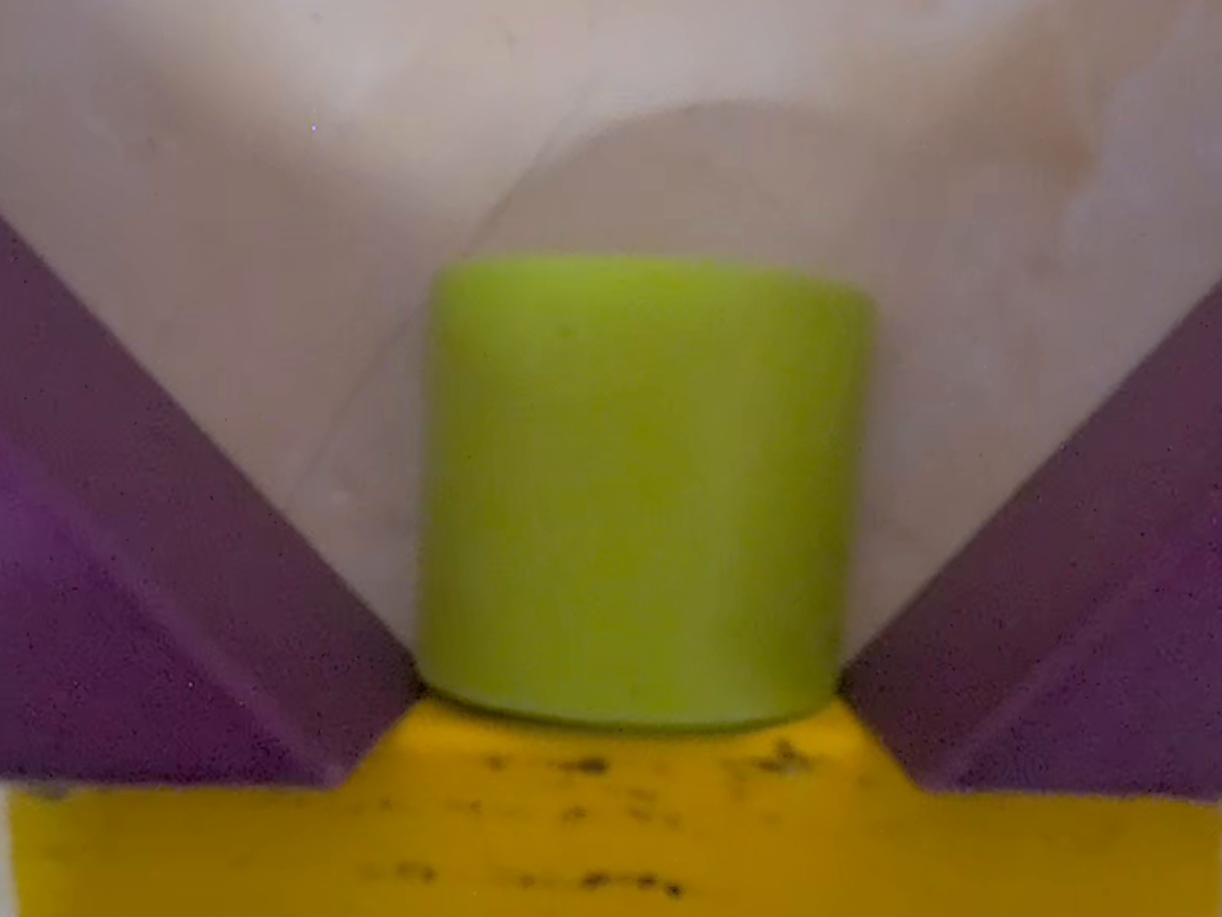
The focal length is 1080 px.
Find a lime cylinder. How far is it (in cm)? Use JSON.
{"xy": [645, 393], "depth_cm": 7.1}
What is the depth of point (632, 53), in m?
0.088
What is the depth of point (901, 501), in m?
0.091
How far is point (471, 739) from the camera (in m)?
0.076
